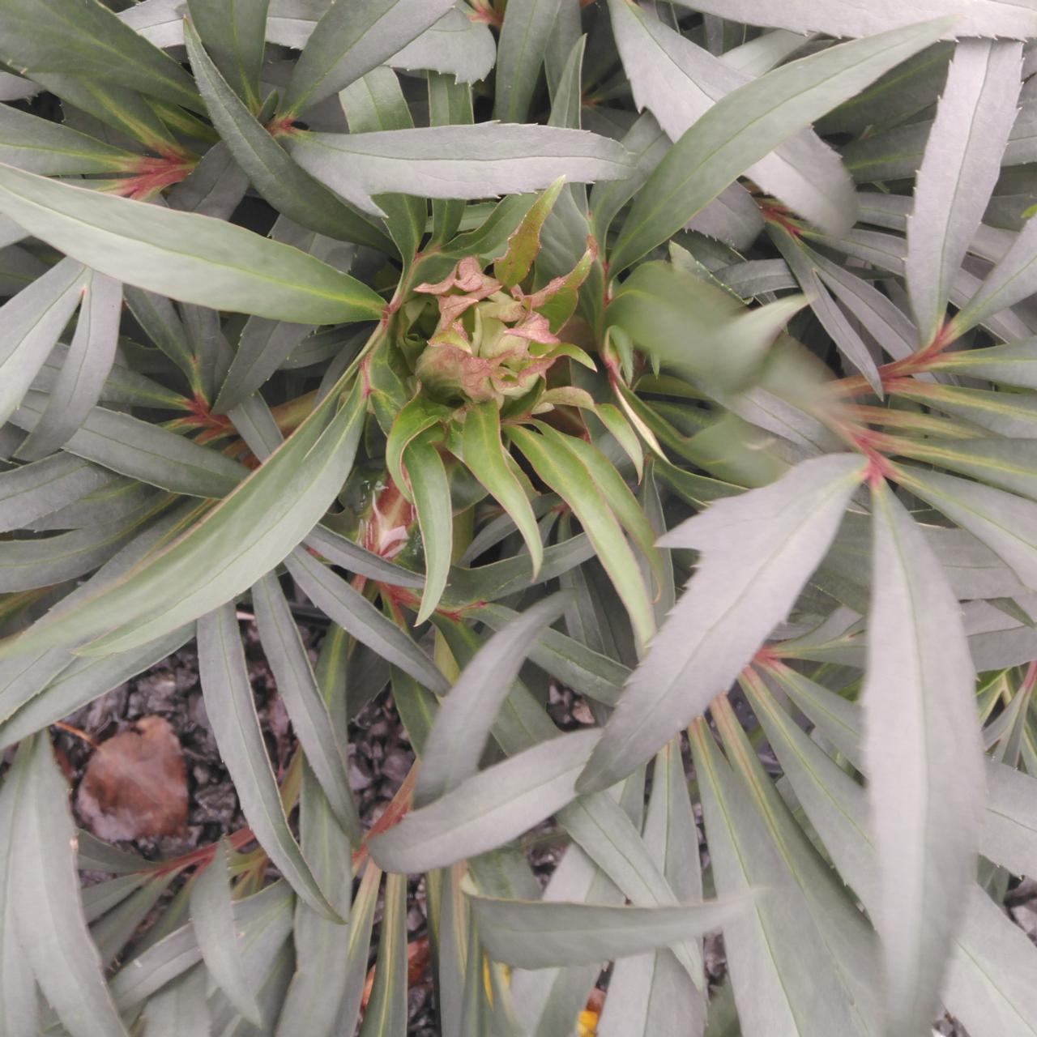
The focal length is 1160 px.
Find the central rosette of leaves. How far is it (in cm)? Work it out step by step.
Position in the image: (488, 339)
Edges: (420, 354), (548, 326)
Apparent size = sqrt((548 - 420)^2 + (354 - 326)^2) = 131 px
Physical size: about 3.6 cm
Depth = focal length * physical size / apparent size = 1160 * 3.6 / 131 = 31.9 cm
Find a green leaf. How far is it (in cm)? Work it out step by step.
Position in the image: (755, 130)
Edges: (609, 262), (948, 19)
Apparent size = sqrt((948 - 609)^2 + (262 - 19)^2) = 417 px
Physical size: about 11.0 cm
Depth = focal length * physical size / apparent size = 1160 * 11.0 / 417 = 30.6 cm
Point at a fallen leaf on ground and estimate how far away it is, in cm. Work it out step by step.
Position in the image: (135, 784)
Edges: (108, 841), (167, 721)
Apparent size = sqrt((167 - 108)^2 + (841 - 721)^2) = 134 px
Physical size: about 6.2 cm
Depth = focal length * physical size / apparent size = 1160 * 6.2 / 134 = 53.7 cm
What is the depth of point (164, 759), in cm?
54.3
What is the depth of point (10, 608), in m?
0.397
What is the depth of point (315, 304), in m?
0.316
